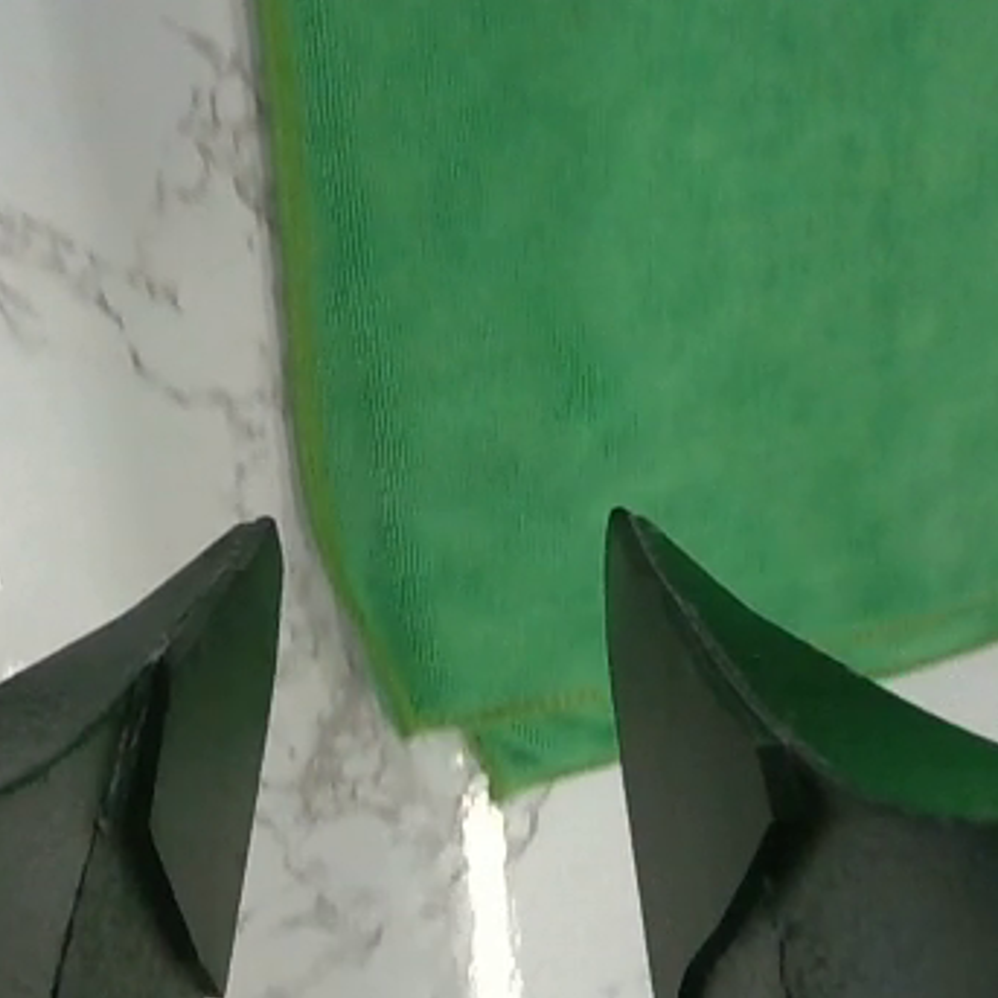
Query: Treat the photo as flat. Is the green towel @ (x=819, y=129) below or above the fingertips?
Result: above
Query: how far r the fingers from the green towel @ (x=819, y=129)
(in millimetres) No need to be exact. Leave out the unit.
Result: 162
